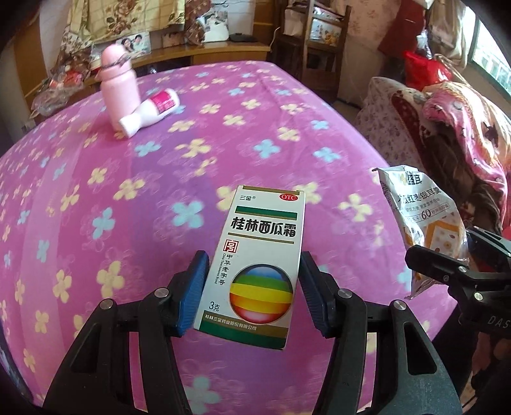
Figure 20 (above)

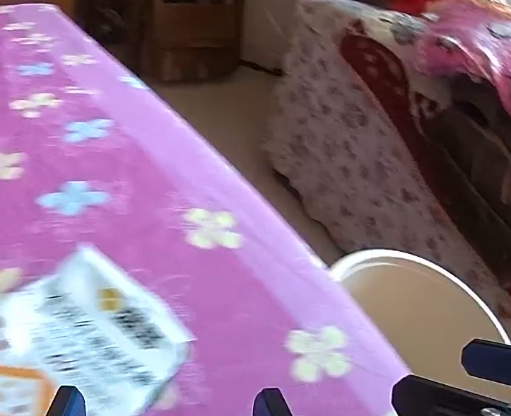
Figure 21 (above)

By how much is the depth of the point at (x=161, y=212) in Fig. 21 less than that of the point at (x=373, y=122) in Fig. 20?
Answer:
49.1 cm
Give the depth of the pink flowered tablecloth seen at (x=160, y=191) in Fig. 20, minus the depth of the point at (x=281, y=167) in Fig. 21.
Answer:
-89.0 cm
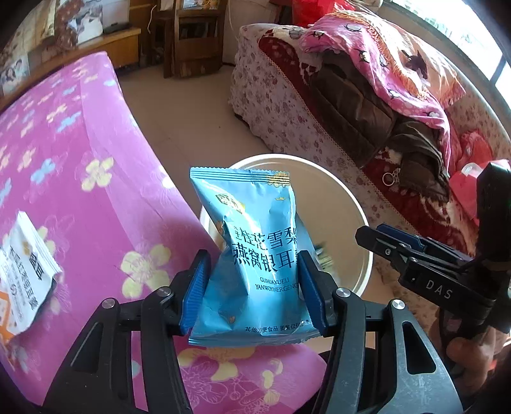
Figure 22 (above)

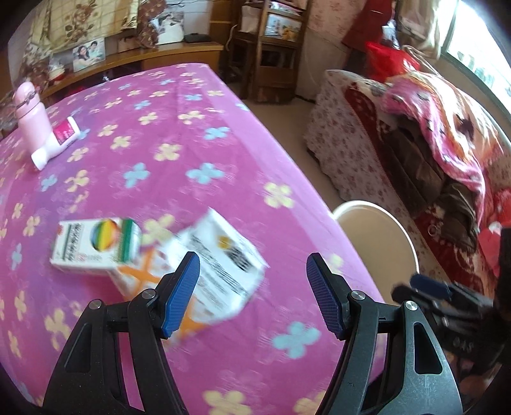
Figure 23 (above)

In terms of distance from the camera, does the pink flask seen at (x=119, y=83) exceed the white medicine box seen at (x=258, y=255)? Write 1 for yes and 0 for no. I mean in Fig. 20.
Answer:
1
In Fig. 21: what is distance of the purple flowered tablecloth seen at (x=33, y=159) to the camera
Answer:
29.7 cm
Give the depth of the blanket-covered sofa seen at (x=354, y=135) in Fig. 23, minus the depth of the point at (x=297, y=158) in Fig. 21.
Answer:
-37.7 cm
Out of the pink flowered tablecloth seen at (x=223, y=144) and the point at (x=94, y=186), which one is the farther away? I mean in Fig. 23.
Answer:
the pink flowered tablecloth seen at (x=223, y=144)
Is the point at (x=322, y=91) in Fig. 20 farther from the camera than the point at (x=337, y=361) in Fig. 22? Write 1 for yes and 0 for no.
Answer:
1
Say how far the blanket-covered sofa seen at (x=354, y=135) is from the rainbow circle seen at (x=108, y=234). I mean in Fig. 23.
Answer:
81.5 cm
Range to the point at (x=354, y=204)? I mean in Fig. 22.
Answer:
30.7 cm
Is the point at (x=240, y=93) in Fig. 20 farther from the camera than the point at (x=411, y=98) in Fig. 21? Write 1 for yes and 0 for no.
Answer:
0
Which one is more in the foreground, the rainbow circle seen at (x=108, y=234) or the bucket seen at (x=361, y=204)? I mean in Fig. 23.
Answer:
the rainbow circle
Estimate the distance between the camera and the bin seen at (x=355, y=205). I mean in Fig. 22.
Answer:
30.5 cm
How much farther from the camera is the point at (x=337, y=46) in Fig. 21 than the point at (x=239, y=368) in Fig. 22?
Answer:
73.4 cm
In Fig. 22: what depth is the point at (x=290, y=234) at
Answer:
11.9 cm
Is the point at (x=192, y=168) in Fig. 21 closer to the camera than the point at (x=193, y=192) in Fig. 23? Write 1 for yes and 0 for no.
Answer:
0
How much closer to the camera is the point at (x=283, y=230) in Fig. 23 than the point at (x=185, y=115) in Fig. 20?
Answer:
10.5 cm
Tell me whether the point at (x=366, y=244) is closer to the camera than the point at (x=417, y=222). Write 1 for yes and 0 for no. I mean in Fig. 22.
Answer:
1
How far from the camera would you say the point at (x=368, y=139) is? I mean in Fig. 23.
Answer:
60.6 cm
